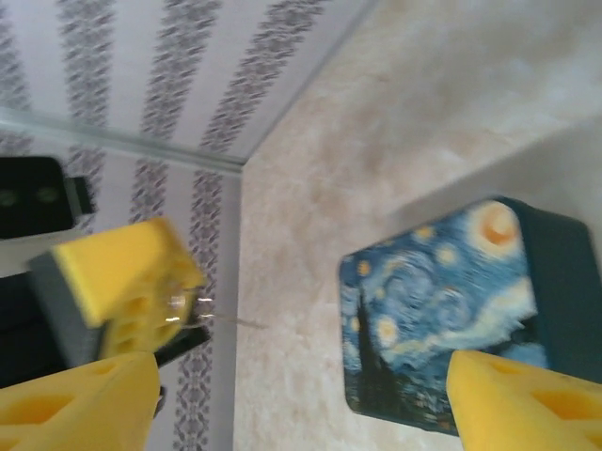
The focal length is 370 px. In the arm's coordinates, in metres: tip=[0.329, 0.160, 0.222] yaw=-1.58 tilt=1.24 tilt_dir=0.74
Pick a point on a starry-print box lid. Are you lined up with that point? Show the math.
Starry-print box lid: at (496, 277)
Going straight down, the gripper lands: right of the image
Offset right in the image ≈ -0.039 m
Offset up in the image ≈ 0.041 m
Image right, in the arm's axes = (cos(yaw), sin(yaw)) = (cos(-1.58), sin(-1.58)) = (-0.009, -1.000)
Image up, in the arm's axes = (-sin(yaw), cos(yaw)) = (1.000, -0.009)
Move = offset right * image right + offset up * image up = -0.039 * (-0.009, -1.000) + 0.041 * (1.000, -0.009) = (0.041, 0.039) m
New position = tip + move = (0.329, 0.160) + (0.041, 0.039) = (0.370, 0.199) m
Length of the move = sqrt(0.041^2 + 0.039^2) = 0.057 m
Lined up (within 0.02 m)? 0.057 >= 0.02, so no
